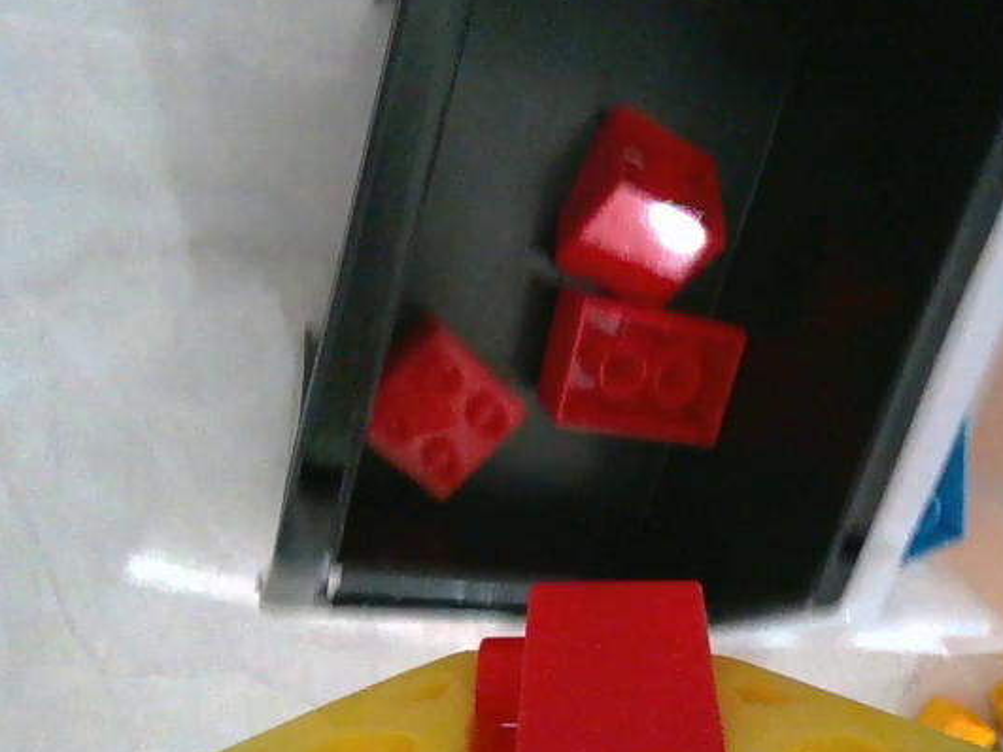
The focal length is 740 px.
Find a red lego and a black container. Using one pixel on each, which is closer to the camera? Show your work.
Red lego: at (618, 684), depth ≈ 7.2 cm
Black container: at (365, 299), depth ≈ 11.1 cm
Compare the depths: 7.2 < 11.1
Closer to the camera: red lego
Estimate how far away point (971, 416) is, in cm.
27.0
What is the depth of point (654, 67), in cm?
19.0
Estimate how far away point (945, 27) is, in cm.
15.5
